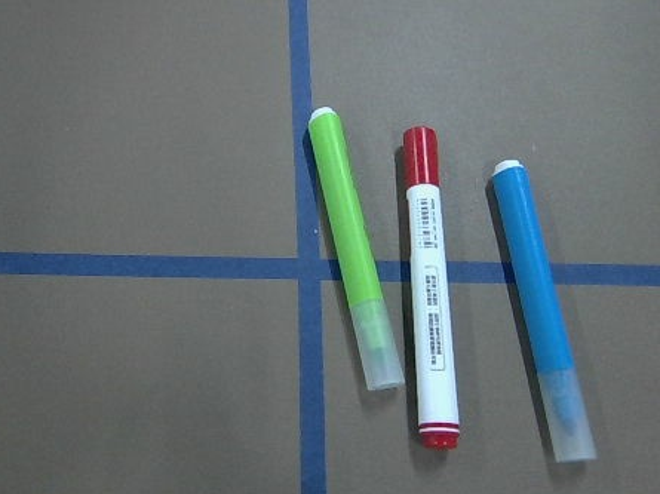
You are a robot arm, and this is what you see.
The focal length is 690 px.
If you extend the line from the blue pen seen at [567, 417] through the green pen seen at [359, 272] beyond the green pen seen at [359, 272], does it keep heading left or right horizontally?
left
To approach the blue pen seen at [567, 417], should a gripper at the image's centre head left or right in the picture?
right
